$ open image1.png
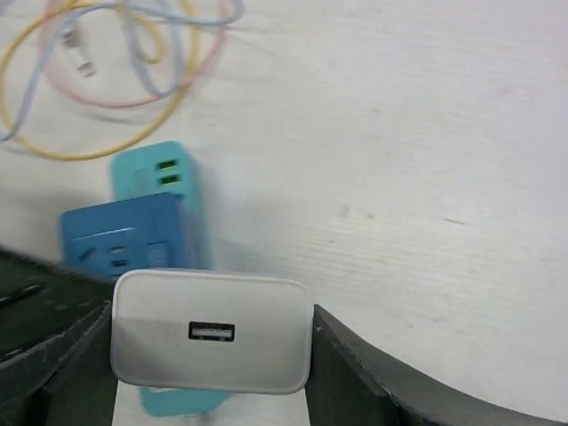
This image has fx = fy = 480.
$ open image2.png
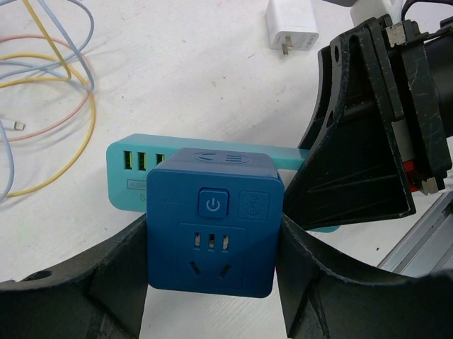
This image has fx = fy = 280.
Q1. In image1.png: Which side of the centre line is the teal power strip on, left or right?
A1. left

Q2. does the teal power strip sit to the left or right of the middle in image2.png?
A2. left

